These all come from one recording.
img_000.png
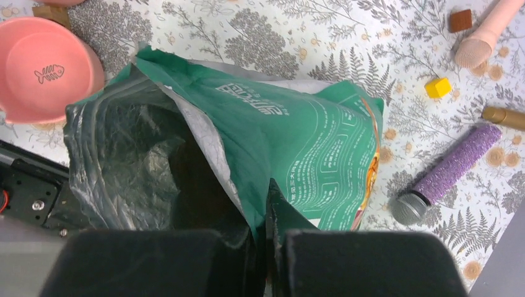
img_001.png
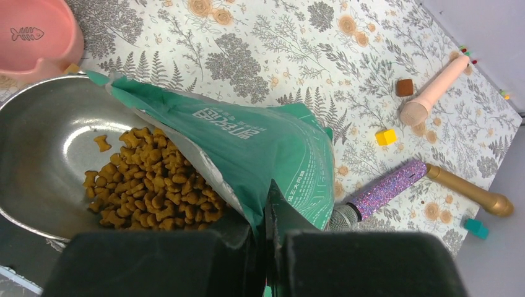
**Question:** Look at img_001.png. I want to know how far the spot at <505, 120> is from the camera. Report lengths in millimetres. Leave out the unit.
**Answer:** 656

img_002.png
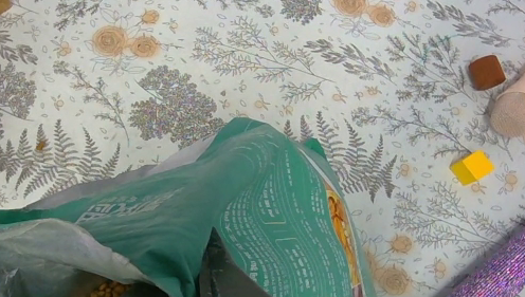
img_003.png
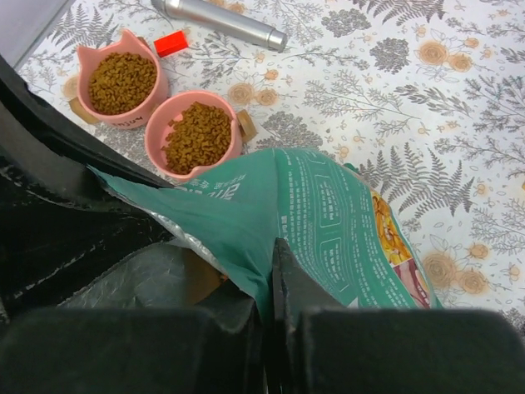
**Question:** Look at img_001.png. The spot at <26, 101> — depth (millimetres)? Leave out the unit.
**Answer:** 128

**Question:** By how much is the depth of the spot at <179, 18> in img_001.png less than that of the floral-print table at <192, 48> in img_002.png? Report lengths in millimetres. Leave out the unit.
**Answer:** 87

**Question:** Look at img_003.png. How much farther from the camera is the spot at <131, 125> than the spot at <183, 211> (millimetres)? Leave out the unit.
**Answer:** 416

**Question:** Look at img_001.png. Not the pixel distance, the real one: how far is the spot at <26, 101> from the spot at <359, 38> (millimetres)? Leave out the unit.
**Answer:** 558

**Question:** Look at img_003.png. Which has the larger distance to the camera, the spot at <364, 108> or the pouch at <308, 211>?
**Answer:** spot at <364, 108>

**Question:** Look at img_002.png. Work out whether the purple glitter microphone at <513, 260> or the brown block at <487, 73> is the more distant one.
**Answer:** brown block

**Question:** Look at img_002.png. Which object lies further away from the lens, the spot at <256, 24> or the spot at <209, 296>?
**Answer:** spot at <256, 24>

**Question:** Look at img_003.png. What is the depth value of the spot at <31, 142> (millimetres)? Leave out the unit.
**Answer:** 88

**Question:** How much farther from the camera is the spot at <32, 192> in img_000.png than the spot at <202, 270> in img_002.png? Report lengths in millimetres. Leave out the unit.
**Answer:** 286

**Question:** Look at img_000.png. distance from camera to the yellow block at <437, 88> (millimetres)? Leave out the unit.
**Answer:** 452

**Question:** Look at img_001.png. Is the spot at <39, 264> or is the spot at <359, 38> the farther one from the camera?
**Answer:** spot at <359, 38>

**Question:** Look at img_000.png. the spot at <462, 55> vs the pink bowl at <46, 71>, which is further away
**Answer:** spot at <462, 55>

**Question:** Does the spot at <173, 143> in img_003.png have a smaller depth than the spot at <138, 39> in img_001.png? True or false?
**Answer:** False.

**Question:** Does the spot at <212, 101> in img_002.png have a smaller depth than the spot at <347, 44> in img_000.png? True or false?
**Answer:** False.

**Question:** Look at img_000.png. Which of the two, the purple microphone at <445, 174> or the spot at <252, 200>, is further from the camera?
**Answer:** purple microphone at <445, 174>

